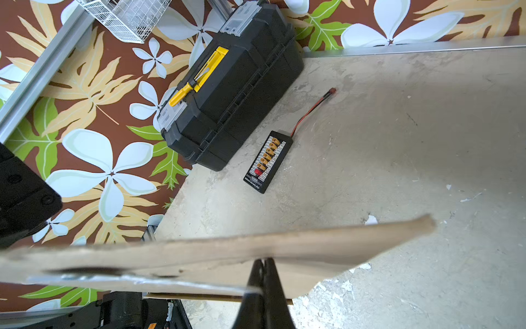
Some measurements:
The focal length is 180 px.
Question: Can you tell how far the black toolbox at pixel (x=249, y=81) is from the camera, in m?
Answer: 0.451

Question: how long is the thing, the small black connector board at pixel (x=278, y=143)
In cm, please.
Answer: 14.1

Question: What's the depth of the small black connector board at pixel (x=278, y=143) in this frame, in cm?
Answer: 45.4

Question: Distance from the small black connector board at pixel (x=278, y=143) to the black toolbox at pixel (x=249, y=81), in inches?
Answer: 6.2

